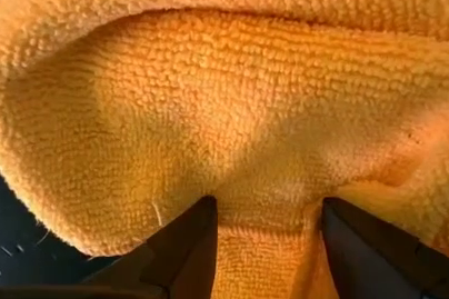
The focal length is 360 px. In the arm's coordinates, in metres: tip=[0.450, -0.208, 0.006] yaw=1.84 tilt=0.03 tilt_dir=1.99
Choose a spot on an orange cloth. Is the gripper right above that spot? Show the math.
Orange cloth: at (262, 157)
Where the gripper would land: (271, 211)
Error right in the picture ≈ -0.004 m
Error up in the picture ≈ 0.020 m
Picture right, in the arm's axes = (cos(yaw), sin(yaw)) = (cos(1.84), sin(1.84)) = (-0.266, 0.964)
Picture up, in the arm's axes = (-sin(yaw), cos(yaw)) = (-0.964, -0.266)
Move = error right · picture right + error up · picture up = -0.004 · (-0.266, 0.964) + 0.020 · (-0.964, -0.266) = (-0.018, -0.009) m
New position = tip + move = (0.450, -0.208) + (-0.018, -0.009) = (0.432, -0.217) m
Distance to move = √((-0.018)² + (-0.009)²) = 0.02012 m
Lined up (within 0.02 m)? 0.02012 ≥ 0.02, so no
